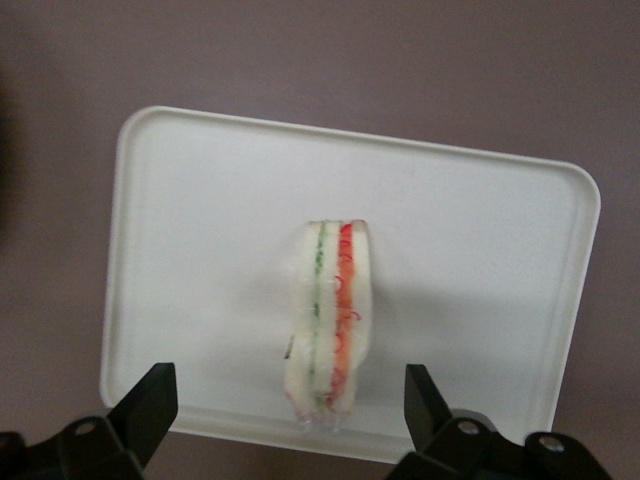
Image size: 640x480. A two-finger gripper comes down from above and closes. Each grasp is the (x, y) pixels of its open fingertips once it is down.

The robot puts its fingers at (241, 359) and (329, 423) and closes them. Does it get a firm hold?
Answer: No

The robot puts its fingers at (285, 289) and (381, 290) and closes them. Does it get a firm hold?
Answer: Yes

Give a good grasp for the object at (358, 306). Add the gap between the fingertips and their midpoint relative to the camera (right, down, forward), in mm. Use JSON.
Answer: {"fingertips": [[281, 310], [383, 324]], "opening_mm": 78, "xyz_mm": [7, 55, 294]}

